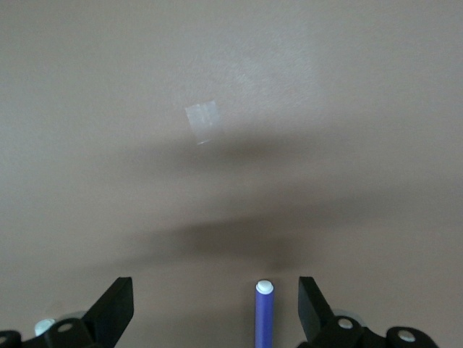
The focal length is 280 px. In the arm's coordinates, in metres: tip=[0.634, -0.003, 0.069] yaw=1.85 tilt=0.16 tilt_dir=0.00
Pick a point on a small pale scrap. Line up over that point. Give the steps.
Small pale scrap: at (203, 115)
Spot straight below the gripper: (225, 227)
Gap right in the picture ≈ -0.015 m
Gap up in the picture ≈ 0.094 m
Picture right, in the arm's axes = (cos(yaw), sin(yaw)) = (cos(1.85), sin(1.85)) = (-0.276, 0.961)
Picture up, in the arm's axes = (-sin(yaw), cos(yaw)) = (-0.961, -0.276)
Move = gap right × picture right + gap up × picture up = -0.015 × (-0.276, 0.961) + 0.094 × (-0.961, -0.276) = (-0.086, -0.040) m
Goal = tip + move = (0.634, -0.003) + (-0.086, -0.040) = (0.548, -0.043) m
Distance to move = √((-0.086)² + (-0.040)²) = 0.095 m
Lined up before the move (within 0.02 m)? 0.095 ≥ 0.02, so no
